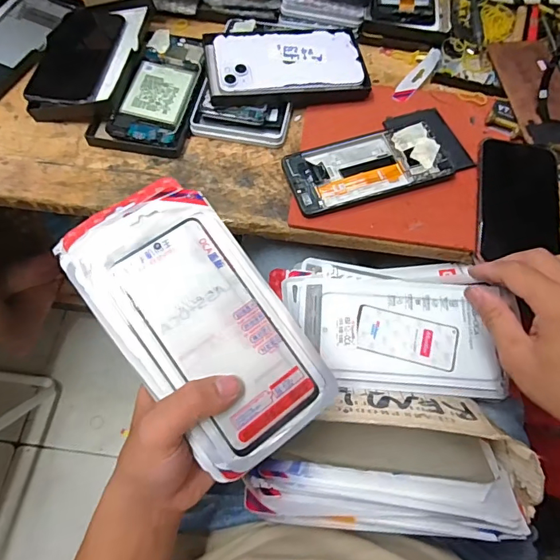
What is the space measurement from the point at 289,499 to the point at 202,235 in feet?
0.66

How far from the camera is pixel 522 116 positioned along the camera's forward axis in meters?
0.47

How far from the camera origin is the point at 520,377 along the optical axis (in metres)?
0.33

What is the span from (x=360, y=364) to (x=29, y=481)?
866 mm

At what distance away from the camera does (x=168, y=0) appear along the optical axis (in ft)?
1.75

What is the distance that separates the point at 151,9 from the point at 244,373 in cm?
44.5

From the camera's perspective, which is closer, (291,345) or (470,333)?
(291,345)

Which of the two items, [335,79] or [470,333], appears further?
[335,79]

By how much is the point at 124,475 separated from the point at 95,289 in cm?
12.3

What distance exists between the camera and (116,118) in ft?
1.48

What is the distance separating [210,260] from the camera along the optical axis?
0.32 m

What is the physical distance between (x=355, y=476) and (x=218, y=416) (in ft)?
0.40

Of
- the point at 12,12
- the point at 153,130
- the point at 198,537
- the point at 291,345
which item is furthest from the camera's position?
the point at 12,12

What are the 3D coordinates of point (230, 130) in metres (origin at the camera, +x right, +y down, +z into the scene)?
(-0.052, -0.156, 0.472)

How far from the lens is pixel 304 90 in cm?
47.9

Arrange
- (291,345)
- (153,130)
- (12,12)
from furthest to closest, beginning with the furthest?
1. (12,12)
2. (153,130)
3. (291,345)

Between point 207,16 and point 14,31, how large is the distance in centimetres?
22.5

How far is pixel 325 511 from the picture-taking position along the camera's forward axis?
1.111 feet

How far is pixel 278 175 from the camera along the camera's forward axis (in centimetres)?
45.5

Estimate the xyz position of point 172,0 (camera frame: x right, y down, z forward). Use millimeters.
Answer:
(-131, -339, 537)

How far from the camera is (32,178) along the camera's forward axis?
1.453ft

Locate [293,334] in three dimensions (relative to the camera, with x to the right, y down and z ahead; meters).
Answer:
(0.010, 0.038, 0.326)

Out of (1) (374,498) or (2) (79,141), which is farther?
(2) (79,141)
